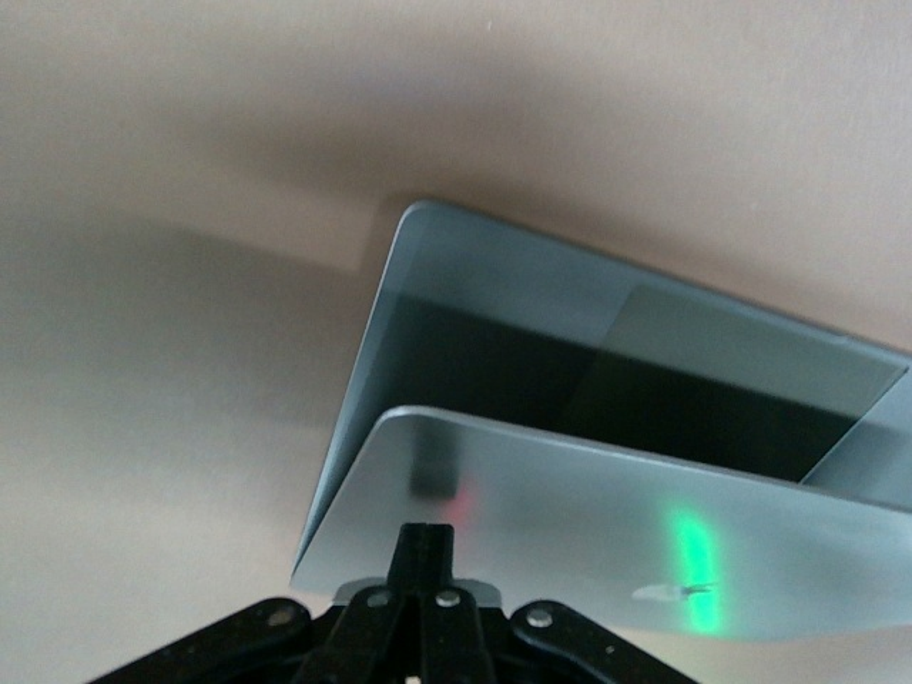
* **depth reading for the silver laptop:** 10 in
